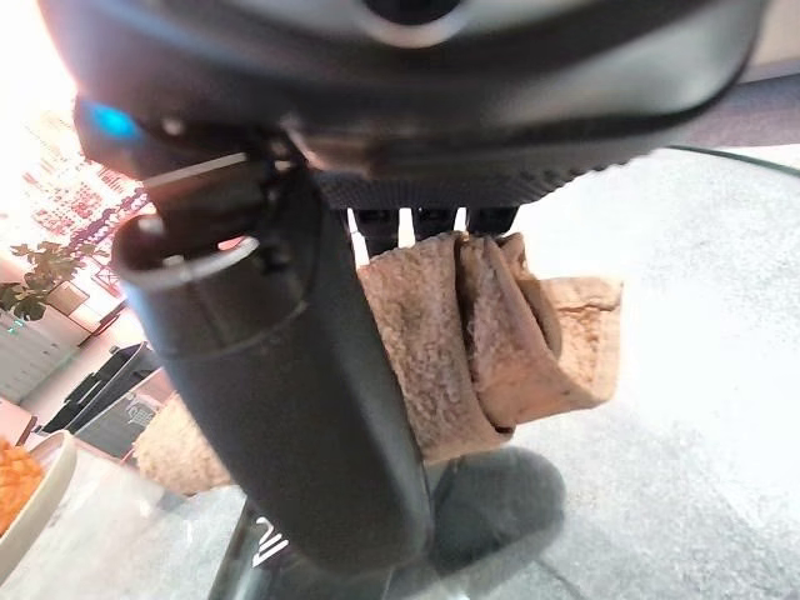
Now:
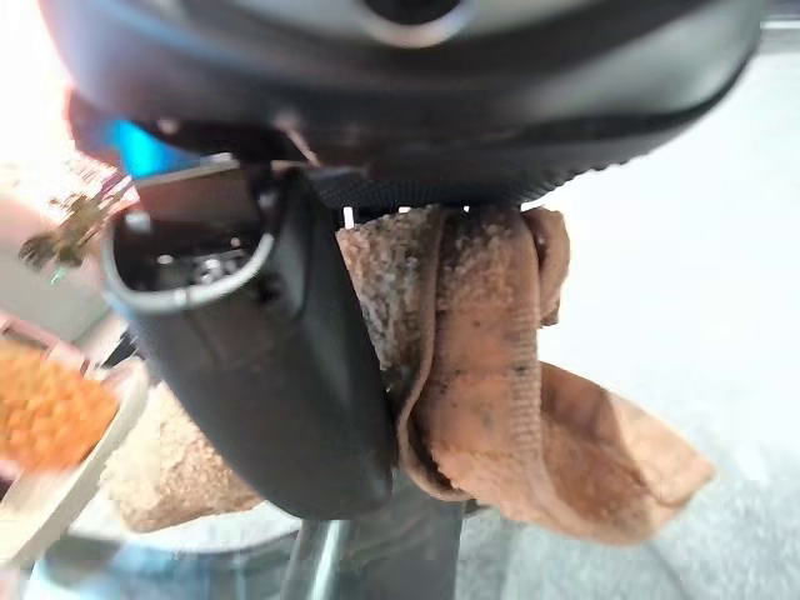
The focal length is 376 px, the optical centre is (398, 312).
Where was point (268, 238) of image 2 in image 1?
moved
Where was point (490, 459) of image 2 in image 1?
moved
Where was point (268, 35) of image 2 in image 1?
on the gripper
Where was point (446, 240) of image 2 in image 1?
moved
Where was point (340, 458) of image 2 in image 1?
moved
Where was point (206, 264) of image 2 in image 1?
moved
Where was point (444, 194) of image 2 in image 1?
on the gripper
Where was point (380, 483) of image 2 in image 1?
moved
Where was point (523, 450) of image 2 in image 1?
moved
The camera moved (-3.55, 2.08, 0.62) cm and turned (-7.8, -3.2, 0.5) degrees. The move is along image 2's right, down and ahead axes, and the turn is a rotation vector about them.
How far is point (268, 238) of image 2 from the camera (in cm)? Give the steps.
Same point in image 1: it moved, so can't triangulate
Estimated depth ≈ 4.9 cm
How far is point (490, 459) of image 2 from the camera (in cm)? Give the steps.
Same point in image 1: it moved, so can't triangulate
Estimated depth ≈ 7.1 cm
